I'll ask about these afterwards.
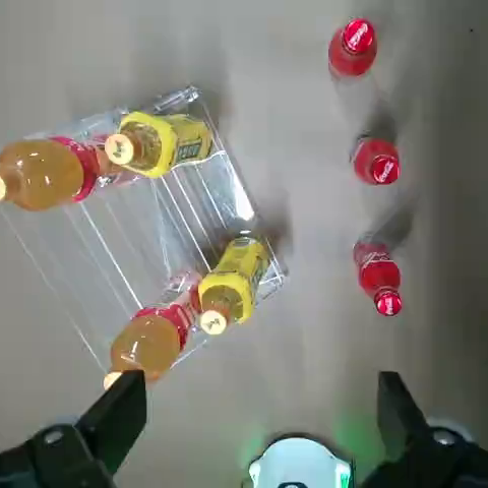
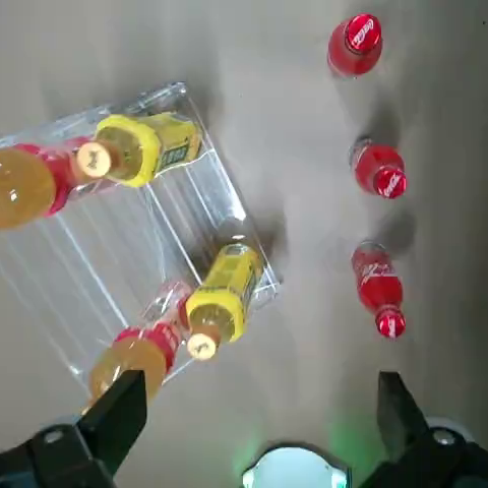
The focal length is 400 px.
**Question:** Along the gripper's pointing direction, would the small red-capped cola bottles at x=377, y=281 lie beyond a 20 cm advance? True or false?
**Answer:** true

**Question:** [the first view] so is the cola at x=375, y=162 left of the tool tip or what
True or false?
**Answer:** false

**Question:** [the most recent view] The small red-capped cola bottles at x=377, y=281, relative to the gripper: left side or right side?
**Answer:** Confirmed: right.

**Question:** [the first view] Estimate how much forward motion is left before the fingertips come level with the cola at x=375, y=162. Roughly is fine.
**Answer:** 25 cm more.

